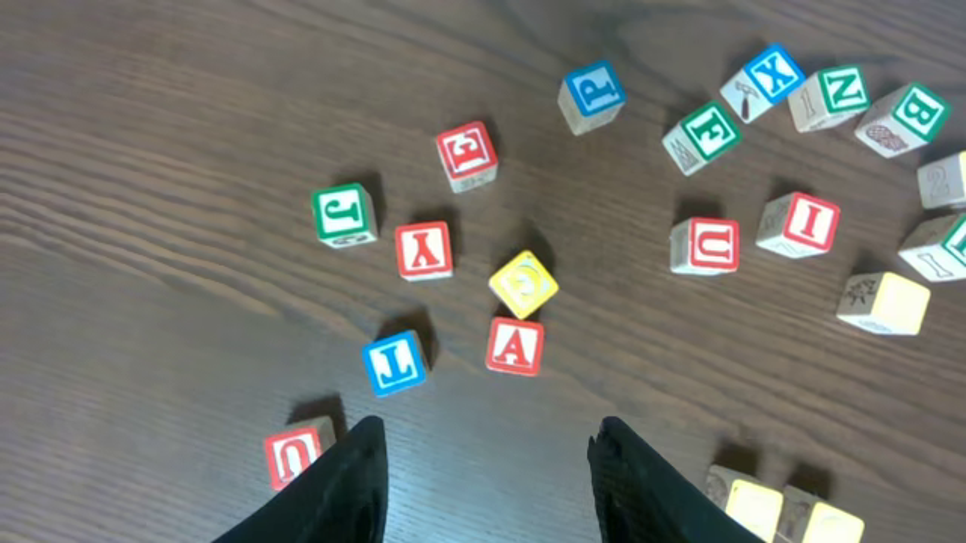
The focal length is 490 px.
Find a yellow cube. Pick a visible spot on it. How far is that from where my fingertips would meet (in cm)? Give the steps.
Where the fingertips would meet: pixel (481, 445), depth ≈ 9.5 cm
Yellow cube: pixel (524, 287), depth ≈ 28.6 cm
Ahead = object depth - fingertip depth = 28.6 - 9.5 = 19.1 cm
Right of the fingertips ≈ 2.3 cm
Down from the fingertips ≈ -2.5 cm
Total distance = √(ahead² + right² + down²) = √(19.1² + 2.3² + (-2.5)²) = 19.4 cm
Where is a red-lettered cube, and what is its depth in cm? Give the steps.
Position in the image: (464, 145)
Edge pixels: (458, 129), (478, 184)
Span in the image = √((478 - 458)² + (184 - 129)²) = 59 px
Real span ≈ 3.5 cm
Distance from the camera = focal length · real span / span in the image = 490 · 3.5 / 59 = 29.1 cm
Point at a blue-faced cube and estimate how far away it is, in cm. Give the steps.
Position in the image: (770, 77)
Edge pixels: (748, 65), (777, 103)
Span in the image = √((777 - 748)² + (103 - 65)²) = 48 px
Real span ≈ 3.0 cm
Distance from the camera = focal length · real span / span in the image = 490 · 3.0 / 48 = 30.6 cm
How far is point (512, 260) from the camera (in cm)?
31.8
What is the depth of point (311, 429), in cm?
27.5
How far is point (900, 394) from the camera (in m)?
0.32
